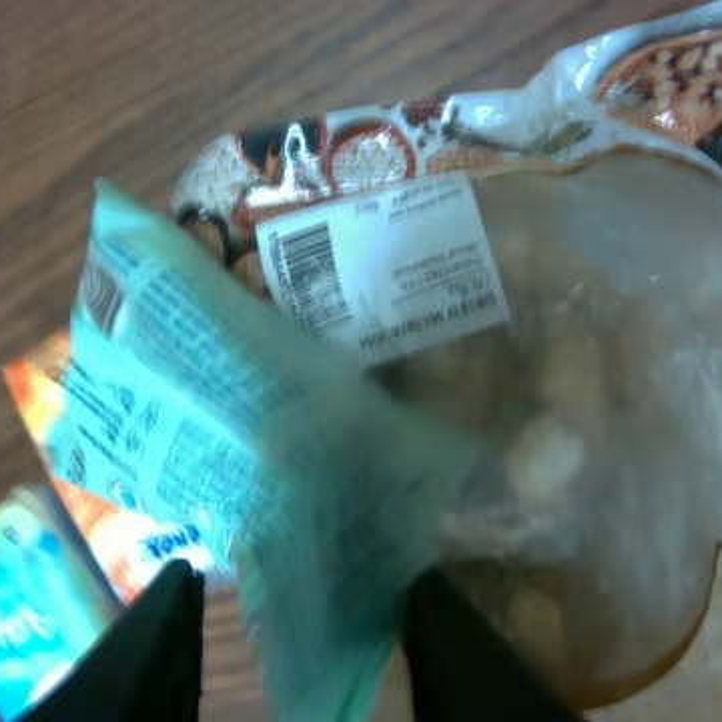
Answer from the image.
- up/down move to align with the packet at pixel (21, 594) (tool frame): down by 0.06 meters
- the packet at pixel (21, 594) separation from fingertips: 0.12 meters
